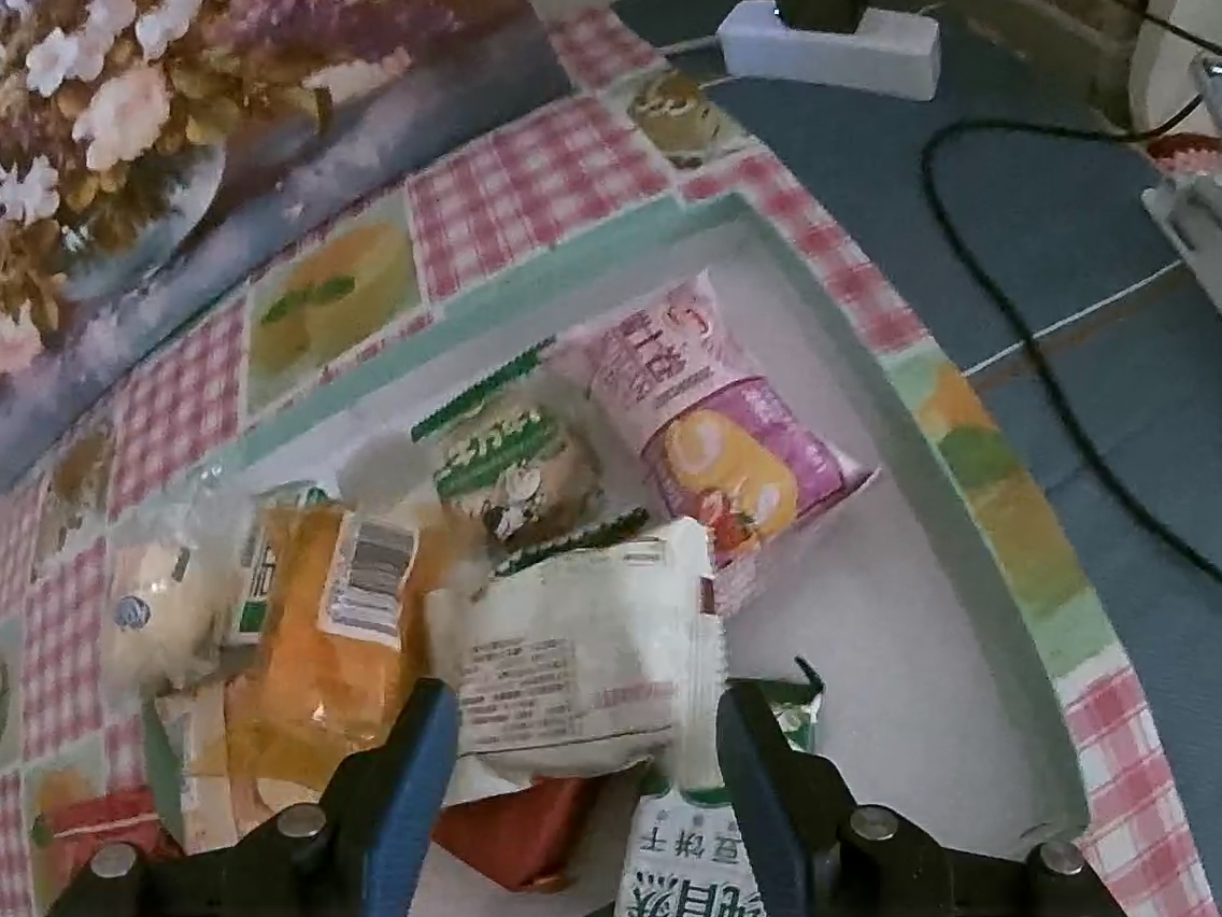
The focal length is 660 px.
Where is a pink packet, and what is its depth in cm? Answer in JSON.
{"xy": [726, 454], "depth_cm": 16.8}
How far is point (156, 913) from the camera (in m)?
0.061
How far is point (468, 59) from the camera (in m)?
0.308
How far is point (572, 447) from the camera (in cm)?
20.4
